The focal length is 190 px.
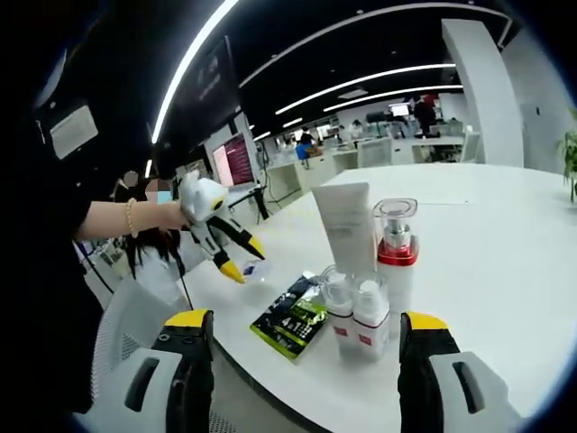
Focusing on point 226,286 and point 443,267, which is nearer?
point 443,267

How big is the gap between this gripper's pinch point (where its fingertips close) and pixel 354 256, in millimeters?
77

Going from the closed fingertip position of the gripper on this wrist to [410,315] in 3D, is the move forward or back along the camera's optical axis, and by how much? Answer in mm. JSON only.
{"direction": "back", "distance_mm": 45}

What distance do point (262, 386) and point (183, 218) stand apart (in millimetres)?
301

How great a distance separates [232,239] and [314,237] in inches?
8.95

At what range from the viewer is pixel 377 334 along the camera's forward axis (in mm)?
142

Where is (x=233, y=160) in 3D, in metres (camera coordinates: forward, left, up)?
(0.806, 0.310, 0.299)

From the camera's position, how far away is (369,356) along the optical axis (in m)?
0.170

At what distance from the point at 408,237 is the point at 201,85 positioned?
93.5 cm

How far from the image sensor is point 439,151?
2.480 meters

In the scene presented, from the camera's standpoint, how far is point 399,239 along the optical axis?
145 millimetres

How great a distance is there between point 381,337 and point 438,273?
0.183 m

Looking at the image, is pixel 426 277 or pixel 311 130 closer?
pixel 426 277

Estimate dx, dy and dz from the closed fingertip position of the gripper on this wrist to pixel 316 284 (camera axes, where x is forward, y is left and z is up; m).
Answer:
(0.202, -0.019, -0.052)

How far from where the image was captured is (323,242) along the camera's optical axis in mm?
470

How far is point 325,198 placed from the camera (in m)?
0.184

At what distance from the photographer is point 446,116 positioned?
332.4 cm

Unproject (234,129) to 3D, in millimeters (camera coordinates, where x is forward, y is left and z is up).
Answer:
(798, 315, 461)

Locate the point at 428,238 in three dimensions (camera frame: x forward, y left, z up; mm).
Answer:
(337, -273, -29)

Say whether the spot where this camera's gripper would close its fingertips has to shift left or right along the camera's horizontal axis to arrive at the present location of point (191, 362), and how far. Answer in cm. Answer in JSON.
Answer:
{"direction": "left", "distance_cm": 5.6}

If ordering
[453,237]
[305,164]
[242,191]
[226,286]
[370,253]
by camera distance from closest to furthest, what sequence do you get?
[370,253]
[453,237]
[226,286]
[242,191]
[305,164]

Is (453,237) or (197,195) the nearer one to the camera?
(197,195)

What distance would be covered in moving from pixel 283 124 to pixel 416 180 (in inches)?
195.23

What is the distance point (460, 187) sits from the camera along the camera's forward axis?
0.496m

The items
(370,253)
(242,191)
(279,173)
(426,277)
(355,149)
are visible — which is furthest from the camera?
(279,173)

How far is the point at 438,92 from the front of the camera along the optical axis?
10.259ft

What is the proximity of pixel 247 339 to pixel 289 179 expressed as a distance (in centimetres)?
376.9
